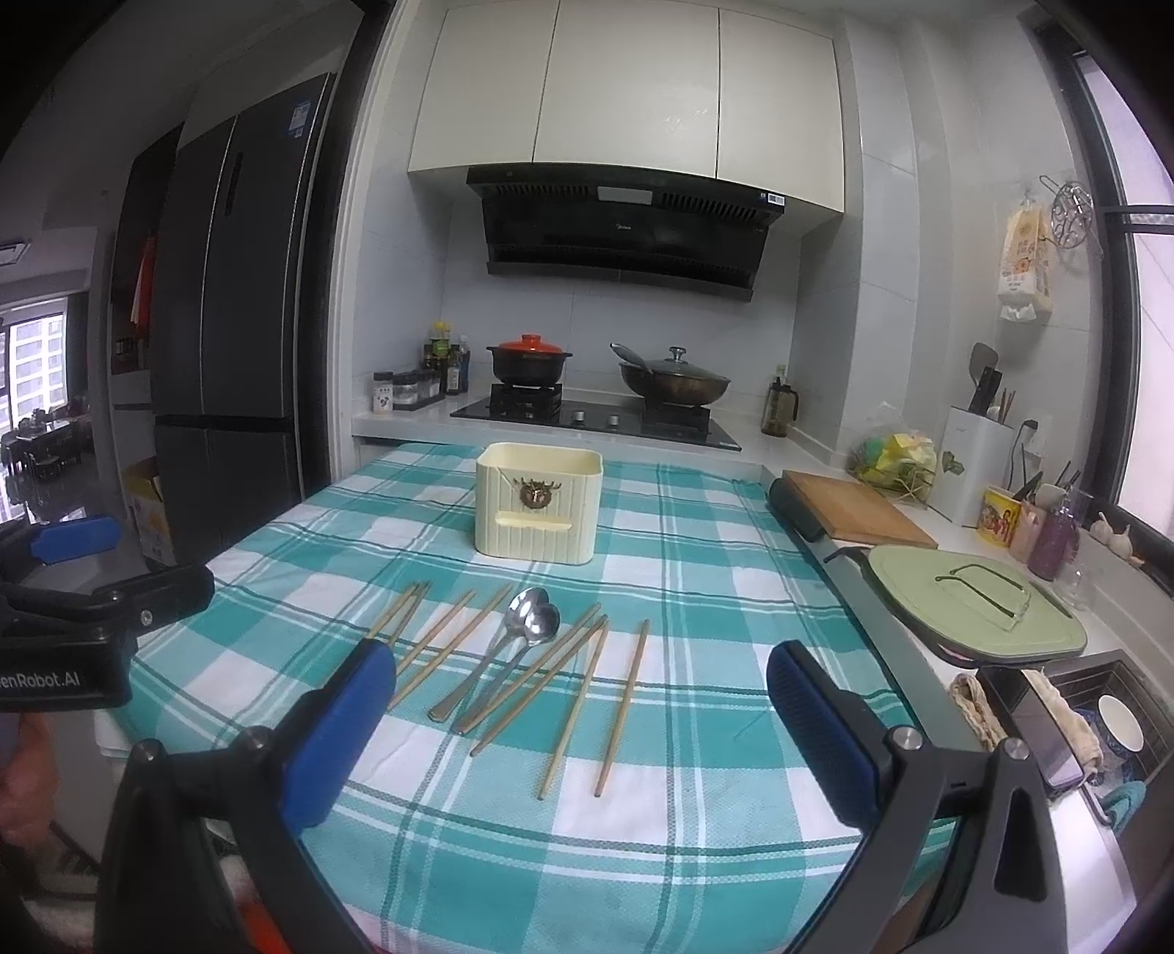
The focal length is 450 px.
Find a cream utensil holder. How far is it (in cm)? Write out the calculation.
Location: (536, 494)
Edges: (475, 497), (598, 508)
Size in pixels = √((598 - 475)² + (508 - 497)²) = 123 px
Real size ≈ 15.3 cm
Depth = focal length · real size / size in pixels = 450 · 15.3 / 123 = 56.0 cm
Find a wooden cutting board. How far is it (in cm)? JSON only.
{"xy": [845, 508], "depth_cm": 65.9}
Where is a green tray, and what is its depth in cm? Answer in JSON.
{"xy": [947, 614], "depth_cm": 36.3}
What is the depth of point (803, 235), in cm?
118.5
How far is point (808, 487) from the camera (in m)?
0.748
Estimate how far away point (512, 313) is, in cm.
143.7
